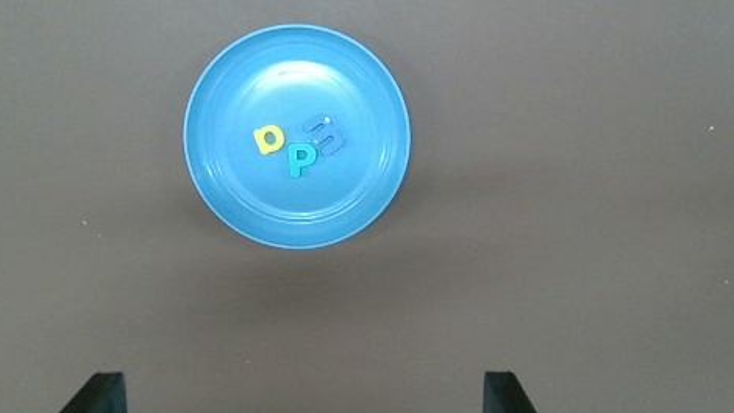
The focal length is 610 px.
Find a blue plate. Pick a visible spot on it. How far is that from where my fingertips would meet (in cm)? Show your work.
Where the fingertips would meet: at (307, 386), depth ≈ 16.4 cm
Blue plate: at (297, 119), depth ≈ 54.5 cm
Ahead = object depth − fingertip depth = 54.5 − 16.4 = 38.1 cm
Right of the fingertips ≈ -3.3 cm
Down from the fingertips ≈ -9.6 cm
Total distance = √(ahead² + right² + down²) = √(38.1² + (-3.3)² + (-9.6)²) = 39.4 cm
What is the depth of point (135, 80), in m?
0.544
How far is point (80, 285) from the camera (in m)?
0.569
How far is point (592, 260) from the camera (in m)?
0.582
